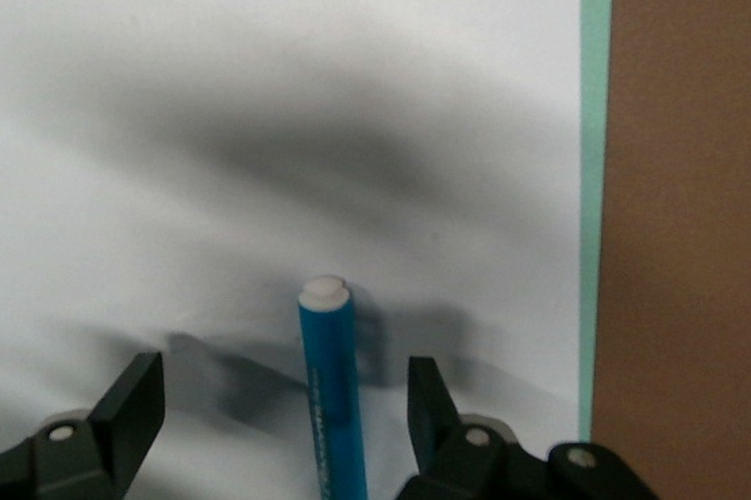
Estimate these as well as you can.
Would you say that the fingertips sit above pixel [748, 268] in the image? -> No
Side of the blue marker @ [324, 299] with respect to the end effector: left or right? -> Right!
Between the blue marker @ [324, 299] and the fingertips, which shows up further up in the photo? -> The blue marker @ [324, 299]
